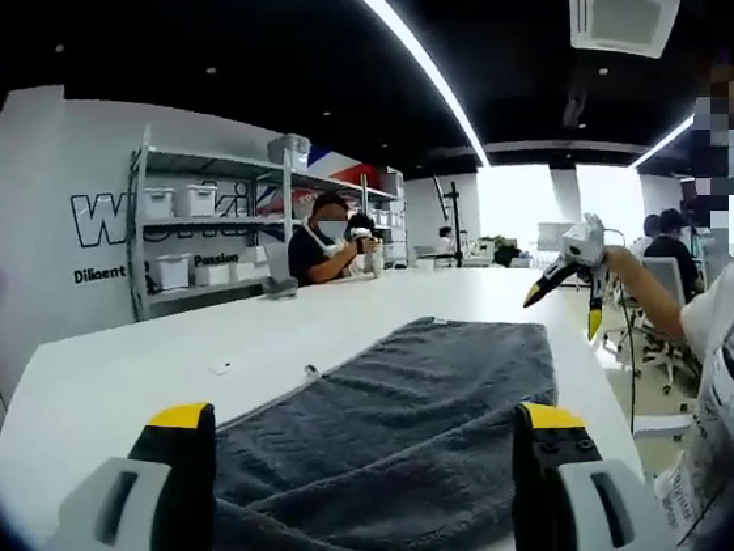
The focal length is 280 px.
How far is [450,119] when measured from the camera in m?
3.747

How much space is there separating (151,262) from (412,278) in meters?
2.184

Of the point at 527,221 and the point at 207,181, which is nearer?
the point at 207,181

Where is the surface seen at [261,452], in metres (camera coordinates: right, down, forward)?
(-0.099, 0.163, 0.204)

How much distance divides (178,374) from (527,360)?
0.565m

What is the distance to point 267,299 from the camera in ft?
3.506

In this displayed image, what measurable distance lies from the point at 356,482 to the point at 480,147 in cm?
487.5

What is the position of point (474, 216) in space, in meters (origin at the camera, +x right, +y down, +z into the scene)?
(2.318, -1.285, 5.585)

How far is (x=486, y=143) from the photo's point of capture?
4.650 m

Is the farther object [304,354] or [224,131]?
[224,131]

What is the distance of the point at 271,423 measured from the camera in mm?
255

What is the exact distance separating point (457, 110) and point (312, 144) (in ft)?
7.375

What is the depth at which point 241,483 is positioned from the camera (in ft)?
0.529

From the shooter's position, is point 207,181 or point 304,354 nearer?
point 304,354

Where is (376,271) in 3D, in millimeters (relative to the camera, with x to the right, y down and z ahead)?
(53, -23, 1623)

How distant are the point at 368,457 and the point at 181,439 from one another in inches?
7.26

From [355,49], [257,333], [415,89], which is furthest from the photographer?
[415,89]

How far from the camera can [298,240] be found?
5.270 ft

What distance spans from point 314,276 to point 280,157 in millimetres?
1976

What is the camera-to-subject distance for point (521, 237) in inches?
197.72

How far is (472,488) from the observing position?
150 mm

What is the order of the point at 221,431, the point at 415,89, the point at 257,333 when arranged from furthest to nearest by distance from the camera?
the point at 415,89, the point at 257,333, the point at 221,431

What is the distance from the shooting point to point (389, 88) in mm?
2812
